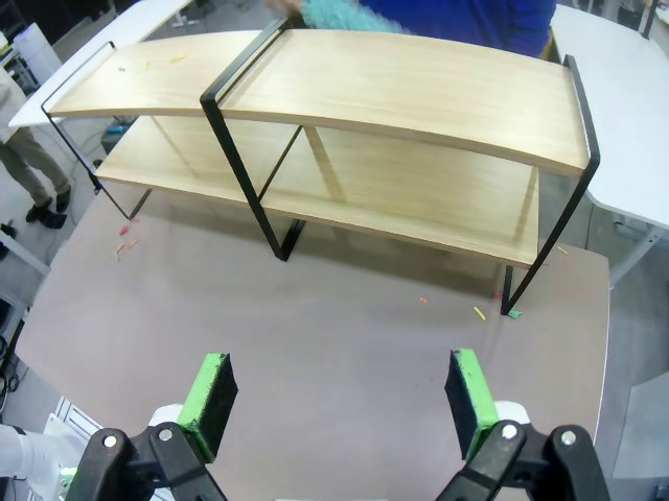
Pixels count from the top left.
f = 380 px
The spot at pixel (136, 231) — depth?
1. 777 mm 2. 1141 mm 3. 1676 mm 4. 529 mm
1

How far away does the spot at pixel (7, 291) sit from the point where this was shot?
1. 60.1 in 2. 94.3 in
1

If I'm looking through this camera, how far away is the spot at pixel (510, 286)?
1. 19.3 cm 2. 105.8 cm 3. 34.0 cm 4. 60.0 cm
4

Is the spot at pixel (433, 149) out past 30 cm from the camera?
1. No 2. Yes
2

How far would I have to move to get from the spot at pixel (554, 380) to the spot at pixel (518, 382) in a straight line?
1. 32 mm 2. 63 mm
2

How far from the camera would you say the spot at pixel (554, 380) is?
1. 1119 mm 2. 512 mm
2

